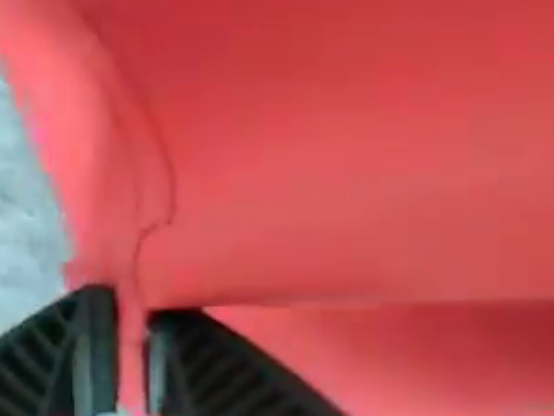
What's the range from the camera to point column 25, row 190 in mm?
about 178 mm
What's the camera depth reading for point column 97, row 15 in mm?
about 156 mm
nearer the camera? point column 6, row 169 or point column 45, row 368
point column 45, row 368
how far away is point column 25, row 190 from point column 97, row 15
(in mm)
about 45 mm
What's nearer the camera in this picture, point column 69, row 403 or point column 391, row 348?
point column 69, row 403
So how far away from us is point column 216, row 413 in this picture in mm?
about 104 mm
